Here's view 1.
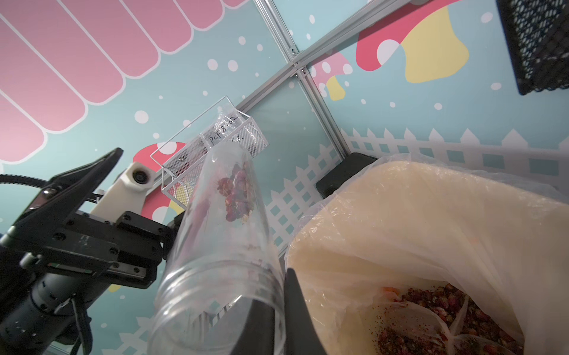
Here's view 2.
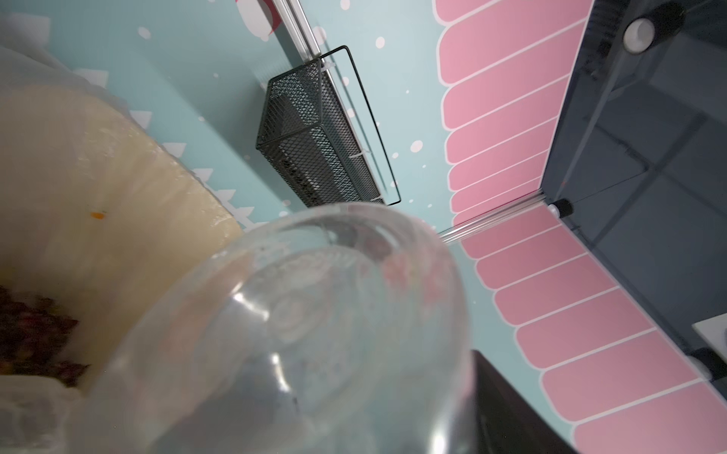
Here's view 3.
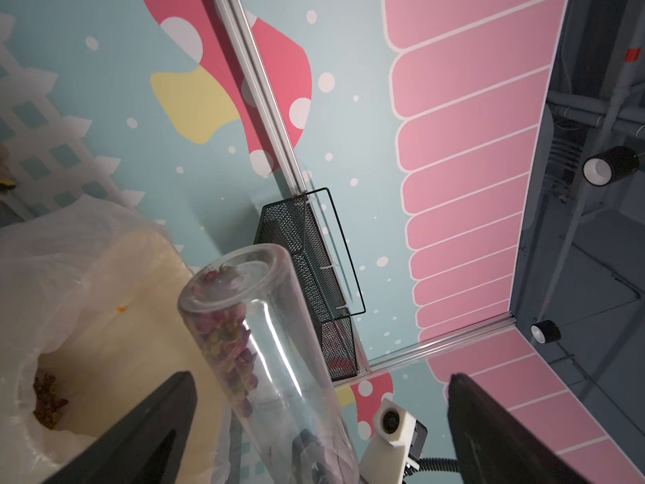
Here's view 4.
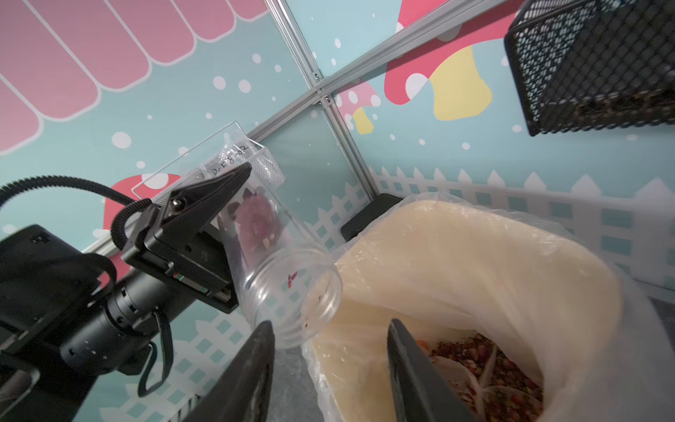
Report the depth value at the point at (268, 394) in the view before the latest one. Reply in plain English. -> Around 12.8 cm.
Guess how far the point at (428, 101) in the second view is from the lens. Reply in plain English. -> The depth is 52.3 cm.
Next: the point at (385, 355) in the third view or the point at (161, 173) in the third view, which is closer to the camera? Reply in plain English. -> It looks like the point at (161, 173) in the third view is nearer.
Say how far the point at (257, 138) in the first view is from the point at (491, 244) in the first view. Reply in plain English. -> Around 41.8 cm, point to point.
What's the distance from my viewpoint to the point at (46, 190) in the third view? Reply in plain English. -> Depth: 43.8 cm.
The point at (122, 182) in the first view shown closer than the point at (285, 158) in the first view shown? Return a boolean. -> true
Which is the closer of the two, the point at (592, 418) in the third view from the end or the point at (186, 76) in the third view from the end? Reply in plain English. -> The point at (186, 76) in the third view from the end is the nearer one.
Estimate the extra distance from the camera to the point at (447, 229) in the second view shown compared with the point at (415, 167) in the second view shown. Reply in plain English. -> Around 24.4 cm deeper.
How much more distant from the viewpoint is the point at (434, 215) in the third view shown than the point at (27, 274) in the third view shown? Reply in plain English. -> Roughly 48.3 cm.
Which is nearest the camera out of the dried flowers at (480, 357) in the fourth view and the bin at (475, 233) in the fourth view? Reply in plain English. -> That would be the bin.
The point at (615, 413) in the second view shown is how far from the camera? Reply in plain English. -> Looks like 55.3 cm.
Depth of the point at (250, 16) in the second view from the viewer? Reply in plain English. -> About 34.5 cm.
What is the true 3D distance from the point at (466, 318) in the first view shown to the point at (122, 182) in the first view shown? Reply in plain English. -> approx 51.9 cm
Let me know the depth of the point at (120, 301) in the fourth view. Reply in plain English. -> The camera is 19.3 cm from the point at (120, 301) in the fourth view.
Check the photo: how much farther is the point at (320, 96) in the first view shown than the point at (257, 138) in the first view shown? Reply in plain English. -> The gap is 18.7 cm.
